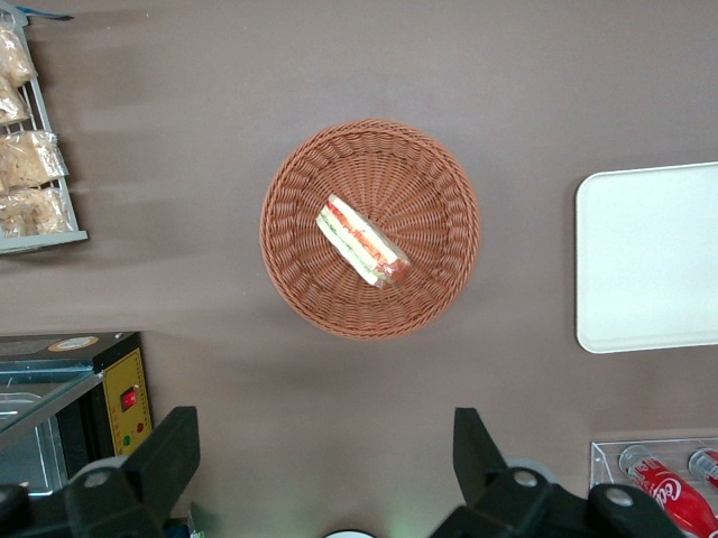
Query: Depth to the point at (46,446), please. Use centimetres. Roughly is fine.
Result: 55
Query: What's the z-distance of the brown table located at (338,57) from the camera? Use centimetres. Roughly is fine.
Result: 59
Query: Camera distance of the point at (307,189)? Use centimetres. Roughly is fine.
Result: 61
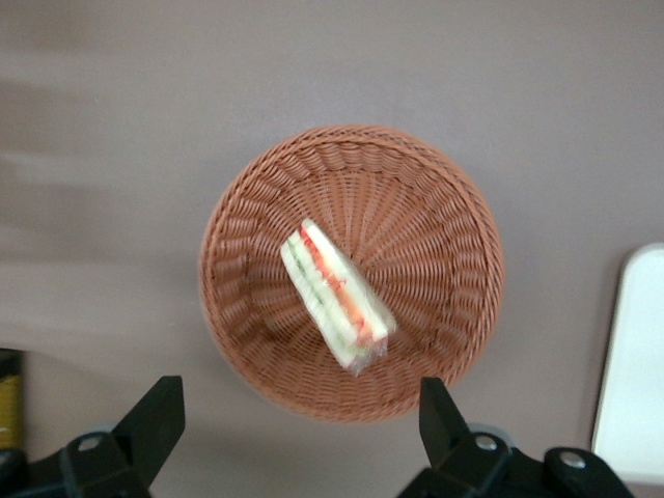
Query: Depth to the basket located at (436,206), please. Use centimetres. Roughly is fine.
Result: 41
Query: What's the z-distance of the sandwich located at (334,293) from the camera? Use centimetres. Roughly is fine.
Result: 35
Query: Camera distance of the point at (74,425)? Use centimetres. Roughly is fine.
Result: 47
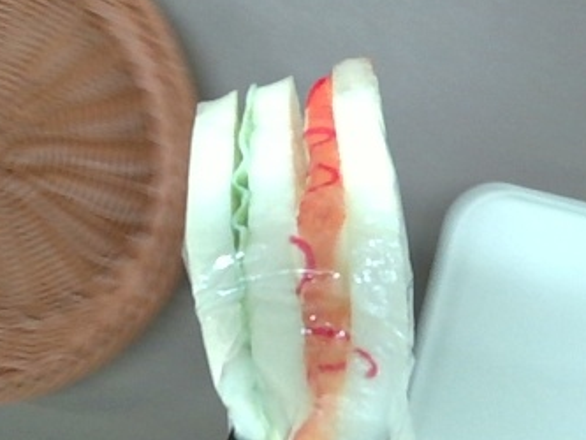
Query: Depth to the point at (393,428), please. Use centimetres. Roughly is fine.
Result: 14
Query: What's the z-distance of the sandwich located at (307,312) from the camera? Use centimetres. Roughly is fine.
Result: 15
Query: Camera distance of the point at (125,129)? Use centimetres. Roughly is fine.
Result: 43
